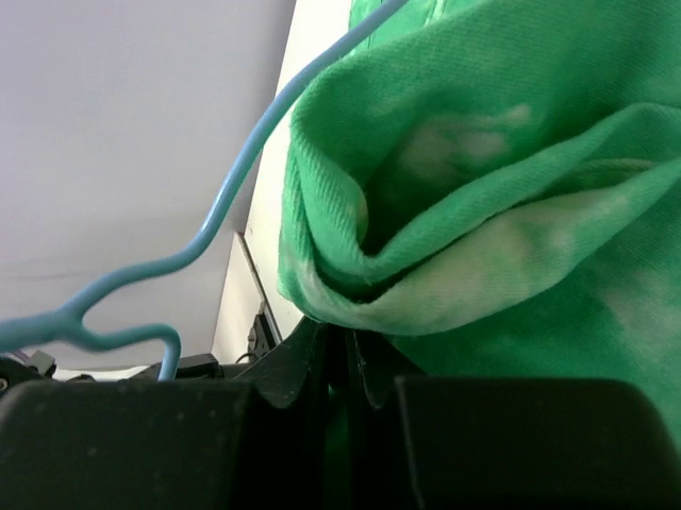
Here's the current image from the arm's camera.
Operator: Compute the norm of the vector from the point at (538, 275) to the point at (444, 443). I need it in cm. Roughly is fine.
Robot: The distance is about 8cm.
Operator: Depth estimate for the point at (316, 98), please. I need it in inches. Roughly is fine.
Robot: It's about 4in away.
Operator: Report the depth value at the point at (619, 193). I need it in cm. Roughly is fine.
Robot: Estimated at 10cm.
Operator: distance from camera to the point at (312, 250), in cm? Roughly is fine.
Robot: Its depth is about 10cm.
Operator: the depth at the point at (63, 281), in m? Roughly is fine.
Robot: The camera is 0.62m from the point at (63, 281).
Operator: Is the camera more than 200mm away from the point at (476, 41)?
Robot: no
